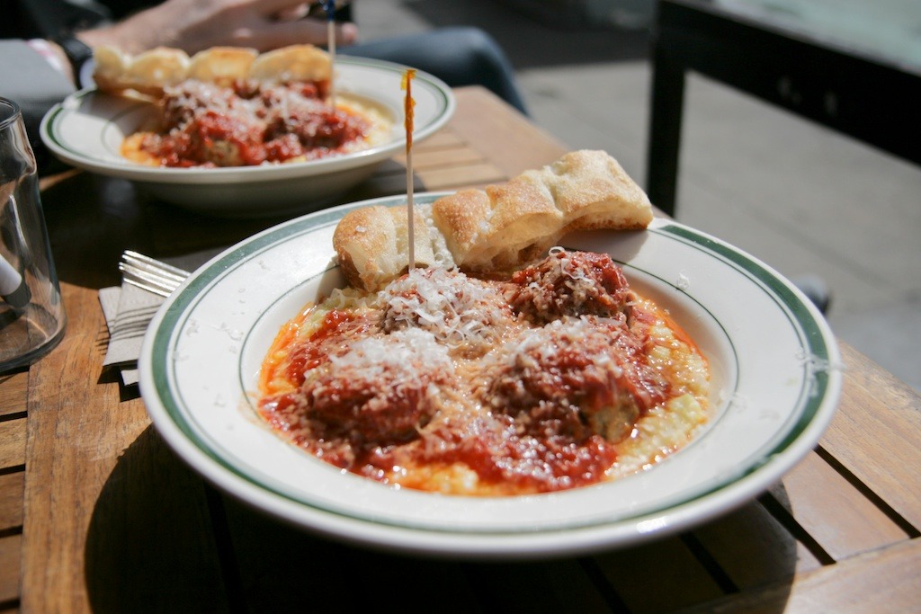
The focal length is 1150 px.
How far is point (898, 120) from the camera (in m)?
0.76
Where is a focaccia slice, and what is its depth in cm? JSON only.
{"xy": [496, 219], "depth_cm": 55.3}
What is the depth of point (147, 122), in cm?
75.0
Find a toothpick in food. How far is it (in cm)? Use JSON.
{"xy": [409, 160], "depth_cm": 50.6}
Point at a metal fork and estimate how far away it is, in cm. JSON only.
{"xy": [150, 273], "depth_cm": 55.5}
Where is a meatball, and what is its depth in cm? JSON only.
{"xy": [571, 287], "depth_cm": 50.1}
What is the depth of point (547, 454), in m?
0.44
